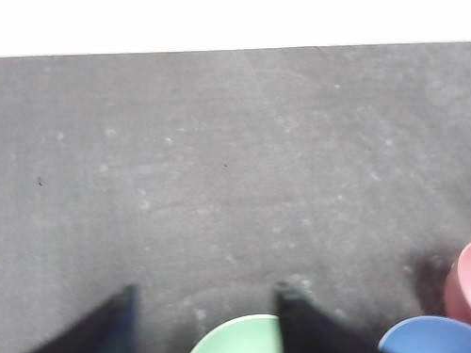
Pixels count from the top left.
Prompt: Which thirds line could the glossy pinkish-red bowl at pixel (465, 307) reach without crossing the centre of the frame: right or left?
(A) left
(B) right
Response: (B)

Prompt: Turning the image 90 degrees clockwise, in which half would the blue bowl at pixel (438, 346) land, top or bottom?
(A) top
(B) bottom
Response: (B)

